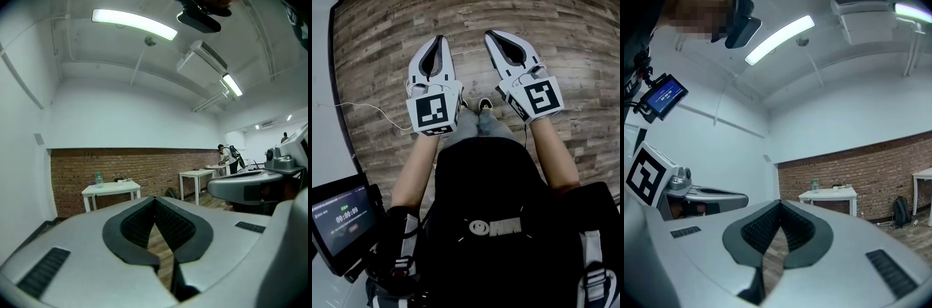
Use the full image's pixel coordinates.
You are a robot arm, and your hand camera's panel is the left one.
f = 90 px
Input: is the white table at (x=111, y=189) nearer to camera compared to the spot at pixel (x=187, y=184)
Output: yes
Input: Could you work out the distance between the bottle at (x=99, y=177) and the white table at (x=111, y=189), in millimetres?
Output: 255 millimetres
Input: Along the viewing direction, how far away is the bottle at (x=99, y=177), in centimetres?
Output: 121.0 centimetres
